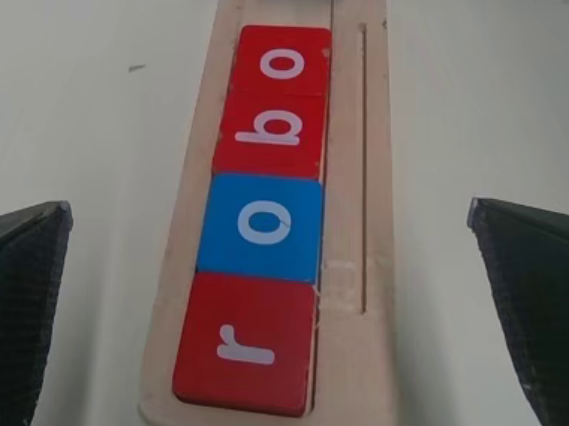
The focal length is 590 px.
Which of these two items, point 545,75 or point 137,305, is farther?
point 545,75

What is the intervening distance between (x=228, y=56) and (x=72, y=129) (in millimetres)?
56

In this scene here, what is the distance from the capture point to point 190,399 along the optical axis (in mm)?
130

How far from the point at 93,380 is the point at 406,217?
0.090m

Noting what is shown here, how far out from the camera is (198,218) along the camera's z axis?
15.6 cm

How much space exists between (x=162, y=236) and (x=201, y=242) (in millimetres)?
18

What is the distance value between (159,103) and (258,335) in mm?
87

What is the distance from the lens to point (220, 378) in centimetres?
13.0

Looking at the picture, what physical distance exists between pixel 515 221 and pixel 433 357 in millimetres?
58

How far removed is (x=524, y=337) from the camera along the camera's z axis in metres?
0.093

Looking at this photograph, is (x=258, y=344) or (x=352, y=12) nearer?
(x=258, y=344)

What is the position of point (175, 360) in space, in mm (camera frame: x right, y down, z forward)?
(-25, 34, 136)

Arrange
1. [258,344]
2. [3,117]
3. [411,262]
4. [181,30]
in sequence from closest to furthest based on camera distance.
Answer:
[258,344] → [411,262] → [3,117] → [181,30]

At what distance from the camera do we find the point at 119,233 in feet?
0.526

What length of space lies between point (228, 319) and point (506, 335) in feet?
0.200

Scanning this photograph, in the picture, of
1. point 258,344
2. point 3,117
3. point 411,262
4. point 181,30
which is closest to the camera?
point 258,344

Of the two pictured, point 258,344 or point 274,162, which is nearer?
point 258,344

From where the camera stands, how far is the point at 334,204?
0.519 feet

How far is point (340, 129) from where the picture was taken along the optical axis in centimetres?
17.2

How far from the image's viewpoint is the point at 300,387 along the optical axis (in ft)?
0.424

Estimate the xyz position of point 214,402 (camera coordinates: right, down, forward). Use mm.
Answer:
(-15, 40, 129)

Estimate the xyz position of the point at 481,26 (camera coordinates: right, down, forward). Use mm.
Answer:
(66, -63, 202)

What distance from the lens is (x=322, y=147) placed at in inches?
6.44
